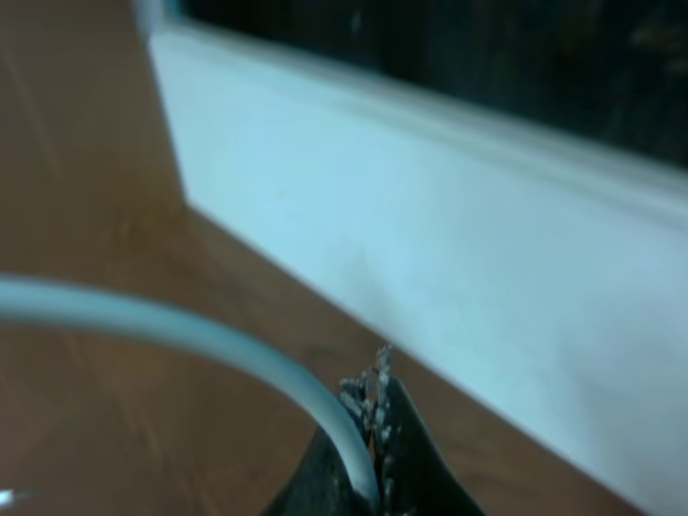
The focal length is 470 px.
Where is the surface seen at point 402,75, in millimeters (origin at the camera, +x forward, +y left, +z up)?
(593, -75, 235)

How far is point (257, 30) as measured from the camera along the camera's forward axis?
2.483ft

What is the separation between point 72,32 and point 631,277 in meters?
0.89

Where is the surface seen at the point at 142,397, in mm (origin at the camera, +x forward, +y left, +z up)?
(671, 286, -199)

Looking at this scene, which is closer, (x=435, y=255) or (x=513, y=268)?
(x=513, y=268)

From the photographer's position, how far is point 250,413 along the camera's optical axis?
25.45 inches

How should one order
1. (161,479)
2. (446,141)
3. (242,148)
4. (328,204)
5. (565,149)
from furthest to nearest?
(242,148) → (328,204) → (161,479) → (446,141) → (565,149)

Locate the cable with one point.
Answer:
(122, 318)

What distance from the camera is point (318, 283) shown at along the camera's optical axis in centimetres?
82.1

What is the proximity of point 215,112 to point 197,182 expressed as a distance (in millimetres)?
219

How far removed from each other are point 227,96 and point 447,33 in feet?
1.27

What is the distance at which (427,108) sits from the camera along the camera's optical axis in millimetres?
528

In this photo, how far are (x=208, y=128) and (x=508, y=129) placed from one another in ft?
1.85

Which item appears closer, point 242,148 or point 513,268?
point 513,268

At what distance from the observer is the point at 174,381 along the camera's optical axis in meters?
0.69

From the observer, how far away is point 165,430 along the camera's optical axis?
2.065 feet

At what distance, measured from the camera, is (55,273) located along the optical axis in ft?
2.91

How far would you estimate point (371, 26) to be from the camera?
59.3cm
